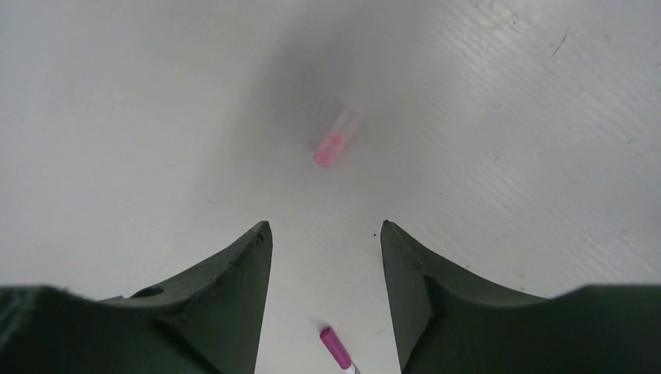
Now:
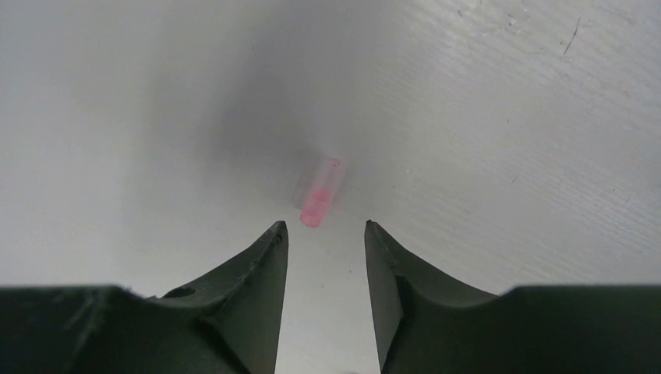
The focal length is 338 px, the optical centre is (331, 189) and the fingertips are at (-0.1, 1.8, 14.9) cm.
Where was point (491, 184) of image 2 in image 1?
[477, 158]
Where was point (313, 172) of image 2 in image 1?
[332, 118]
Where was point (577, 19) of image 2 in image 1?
[567, 28]
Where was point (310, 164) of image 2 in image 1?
[331, 111]
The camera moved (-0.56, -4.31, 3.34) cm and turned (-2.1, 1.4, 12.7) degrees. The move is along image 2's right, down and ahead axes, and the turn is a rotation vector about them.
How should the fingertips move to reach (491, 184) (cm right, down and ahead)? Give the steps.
Same point in image 1: (477, 158)
Lens distortion: small
Without the rotation = (477, 158) rotated by (2.1, -1.4, -12.7) degrees = (457, 116)
Disparity in y = 116 − 184 = -68 px
Pixels from centre = 116 − 189 = -73 px
Depth = (focal length × move down − pixels from centre × move ahead) ÷ disparity = (338 × (-4.31) − (-73) × 3.34) ÷ (-68) = (-1456.78 − (-243.82)) ÷ (-68) = -1212.96 ÷ (-68) = 17.8 cm
Right of the camera = (x − centre x) × depth ÷ focal length = (491 − 331) × 17.8 ÷ 338 = 8.4 cm
Down from the camera = (y − centre y) × depth ÷ focal length = (184 − 189) × 17.8 ÷ 338 = -0.3 cm
From the fingertips = (right, down, depth) − fingertips = (8.4, -0.3, 17.8) − (-0.1, 1.8, 14.9) = (8.5, -2.1, 2.9) cm
Between the fingers? no
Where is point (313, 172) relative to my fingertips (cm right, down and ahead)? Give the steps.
Same point in image 1: (332, 118)
Lens distortion: small
Without the rotation = (332, 118) rotated by (2.1, -1.4, -12.7) degrees = (307, 107)
Disparity in y = 107 − 172 = -65 px
Pixels from centre = 107 − 189 = -82 px
Depth = (focal length × move down − pixels from centre × move ahead) ÷ disparity = (338 × (-4.31) − (-82) × 3.34) ÷ (-65) = (-1456.78 − (-273.88)) ÷ (-65) = -1182.9 ÷ (-65) = 18.2 cm
Right of the camera = (x − centre x) × depth ÷ focal length = (313 − 331) × 18.2 ÷ 338 = -1.0 cm
Down from the camera = (y − centre y) × depth ÷ focal length = (172 − 189) × 18.2 ÷ 338 = -0.9 cm
From the fingertips = (right, down, depth) − fingertips = (-1.0, -0.9, 18.2) − (-0.1, 1.8, 14.9) = (-0.9, -2.7, 3.3) cm
Between the fingers? no
